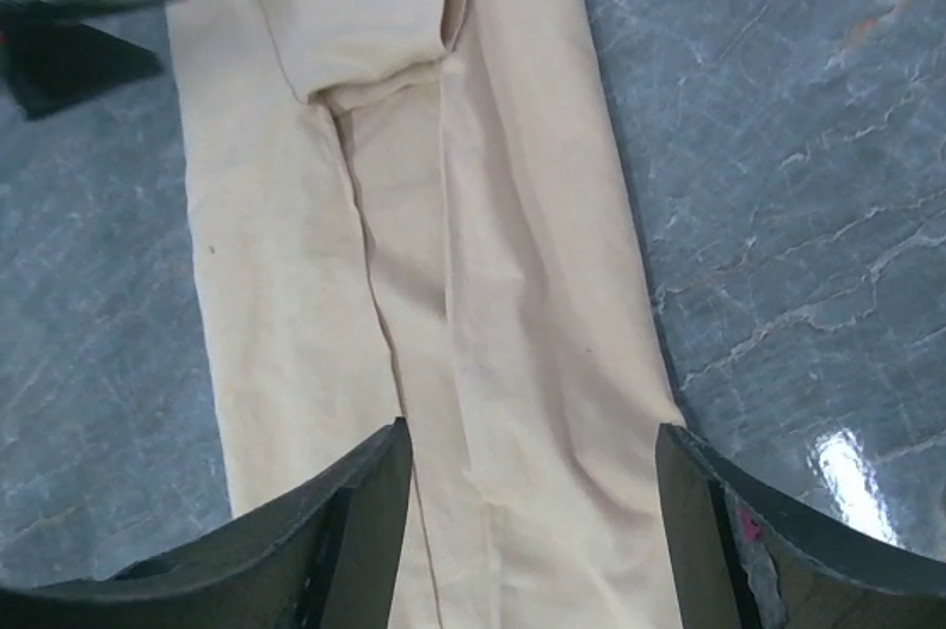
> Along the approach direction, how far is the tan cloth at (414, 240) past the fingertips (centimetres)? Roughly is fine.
20
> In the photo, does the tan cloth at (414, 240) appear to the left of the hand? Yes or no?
yes
